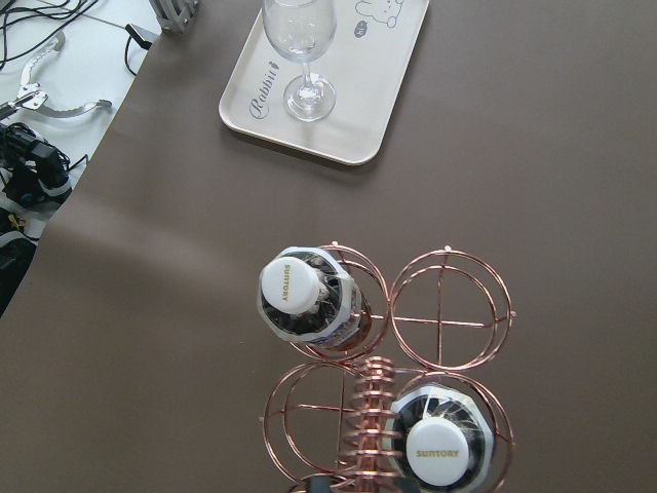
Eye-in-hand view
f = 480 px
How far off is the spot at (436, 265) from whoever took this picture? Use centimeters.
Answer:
roughly 57.6 cm
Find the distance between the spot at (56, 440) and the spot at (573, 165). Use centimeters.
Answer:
roughly 69.6 cm
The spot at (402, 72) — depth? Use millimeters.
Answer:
roughly 638 mm
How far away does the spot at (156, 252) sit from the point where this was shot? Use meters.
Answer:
roughly 0.589 m
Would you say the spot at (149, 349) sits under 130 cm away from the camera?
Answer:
yes
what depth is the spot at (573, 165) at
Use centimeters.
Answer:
roughly 60.2 cm
